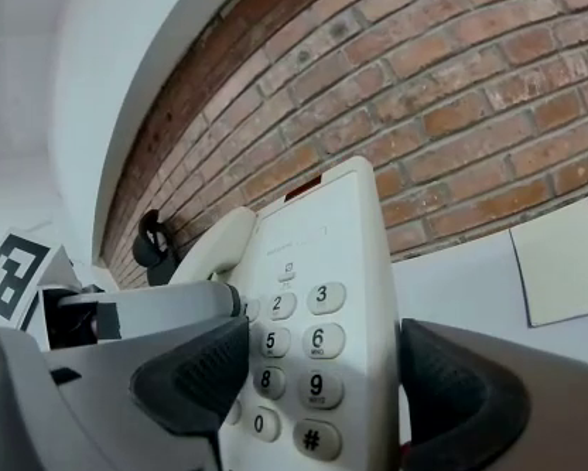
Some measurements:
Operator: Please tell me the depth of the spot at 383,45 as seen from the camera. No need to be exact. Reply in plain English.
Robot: Around 10in.
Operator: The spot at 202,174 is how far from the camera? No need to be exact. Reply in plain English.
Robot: Close to 24in.
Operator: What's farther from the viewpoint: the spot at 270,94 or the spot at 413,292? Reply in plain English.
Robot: The spot at 270,94 is the more distant one.
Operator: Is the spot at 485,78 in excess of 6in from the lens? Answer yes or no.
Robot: yes
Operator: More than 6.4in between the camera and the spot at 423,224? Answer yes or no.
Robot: yes
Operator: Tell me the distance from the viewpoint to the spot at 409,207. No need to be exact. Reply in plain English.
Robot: 14in from the camera.
